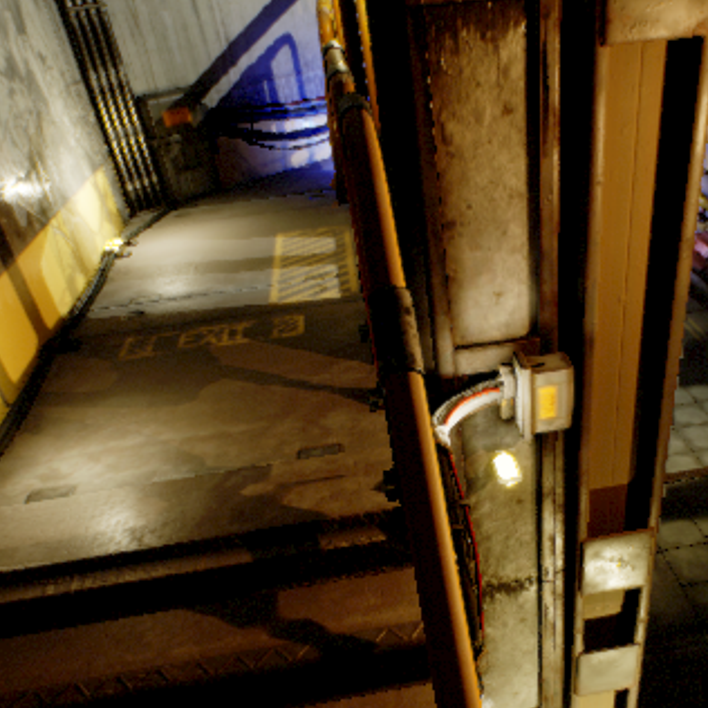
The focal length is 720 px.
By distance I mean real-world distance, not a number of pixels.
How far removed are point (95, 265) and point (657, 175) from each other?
3893 mm

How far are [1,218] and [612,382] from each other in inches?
132

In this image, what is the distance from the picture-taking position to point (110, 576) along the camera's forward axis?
2.66 metres

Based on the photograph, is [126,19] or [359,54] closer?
[359,54]

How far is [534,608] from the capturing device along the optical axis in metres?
4.26

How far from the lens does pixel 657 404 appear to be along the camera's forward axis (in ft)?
11.7

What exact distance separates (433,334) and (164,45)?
4.28 meters

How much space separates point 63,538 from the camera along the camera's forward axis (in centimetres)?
280

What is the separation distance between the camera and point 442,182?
3.09 meters

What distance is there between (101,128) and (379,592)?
16.3ft

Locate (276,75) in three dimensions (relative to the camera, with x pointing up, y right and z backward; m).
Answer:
(2.40, -0.62, -7.10)

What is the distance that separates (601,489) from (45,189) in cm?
385

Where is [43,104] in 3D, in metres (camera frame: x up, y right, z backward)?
(1.51, -1.92, -5.25)

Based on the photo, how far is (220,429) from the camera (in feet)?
10.9

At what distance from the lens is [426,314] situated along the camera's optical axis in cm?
336

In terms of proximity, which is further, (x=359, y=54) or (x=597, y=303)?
(x=359, y=54)

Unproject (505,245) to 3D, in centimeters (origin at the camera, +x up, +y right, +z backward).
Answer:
(45, 68, -321)

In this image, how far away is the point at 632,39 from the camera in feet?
9.14

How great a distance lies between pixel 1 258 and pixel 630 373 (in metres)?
3.33

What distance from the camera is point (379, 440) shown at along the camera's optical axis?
3.05 m

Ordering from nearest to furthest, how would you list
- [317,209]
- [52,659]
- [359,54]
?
1. [52,659]
2. [359,54]
3. [317,209]

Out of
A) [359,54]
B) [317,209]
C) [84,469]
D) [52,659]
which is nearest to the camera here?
[52,659]
